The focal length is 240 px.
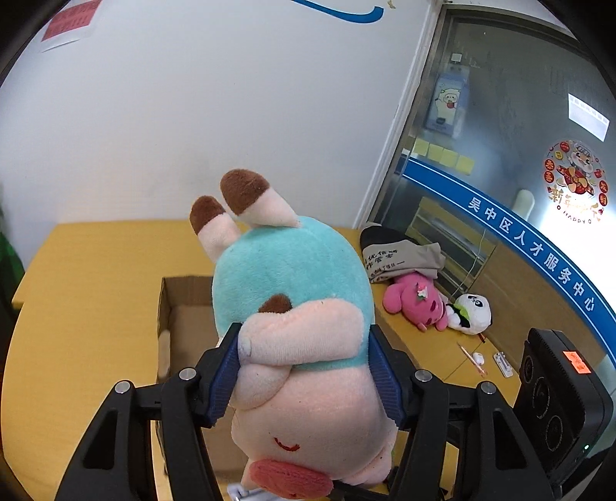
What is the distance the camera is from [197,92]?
510 mm

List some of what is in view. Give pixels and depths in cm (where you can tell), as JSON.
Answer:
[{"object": "plain white wall", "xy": [200, 115], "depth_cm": 56.4}, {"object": "frosted glass partition", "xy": [512, 115]}, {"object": "round festive sticker", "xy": [575, 180]}, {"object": "blue painted swoosh", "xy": [347, 17]}, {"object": "red notice", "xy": [69, 21]}, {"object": "blue lettered band", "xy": [539, 251]}]

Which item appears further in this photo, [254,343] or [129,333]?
[129,333]

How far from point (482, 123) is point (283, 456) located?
1.212 m

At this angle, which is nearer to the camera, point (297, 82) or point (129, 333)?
point (129, 333)

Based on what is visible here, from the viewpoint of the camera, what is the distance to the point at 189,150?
2.025ft

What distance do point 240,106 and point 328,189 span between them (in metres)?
0.502

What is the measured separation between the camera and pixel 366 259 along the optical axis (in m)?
0.822

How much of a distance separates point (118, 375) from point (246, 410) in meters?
0.305

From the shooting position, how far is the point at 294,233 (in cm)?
11.5

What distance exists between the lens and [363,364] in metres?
0.100

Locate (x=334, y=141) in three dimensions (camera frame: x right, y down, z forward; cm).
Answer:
(11.3, -49.5, 83.8)

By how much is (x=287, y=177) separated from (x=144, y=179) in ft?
1.696

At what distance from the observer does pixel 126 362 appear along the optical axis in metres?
0.265

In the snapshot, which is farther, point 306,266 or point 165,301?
point 165,301

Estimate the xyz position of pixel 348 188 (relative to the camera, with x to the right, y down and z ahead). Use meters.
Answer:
(0.190, -0.352, 1.013)

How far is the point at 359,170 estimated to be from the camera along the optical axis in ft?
3.218

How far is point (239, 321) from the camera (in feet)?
0.363
